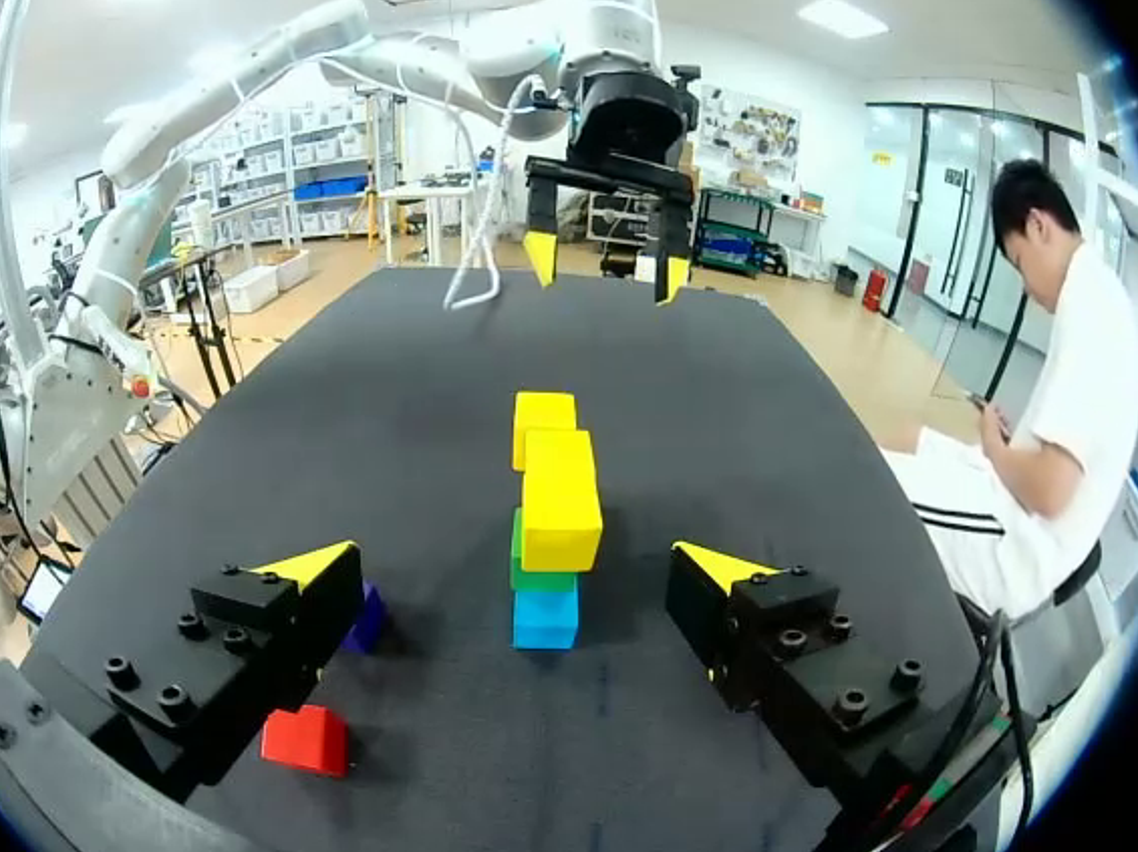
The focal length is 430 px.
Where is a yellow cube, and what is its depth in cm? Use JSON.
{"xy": [560, 484], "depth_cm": 17.2}
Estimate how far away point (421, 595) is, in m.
0.215
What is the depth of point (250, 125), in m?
3.437
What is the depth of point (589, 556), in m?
0.163
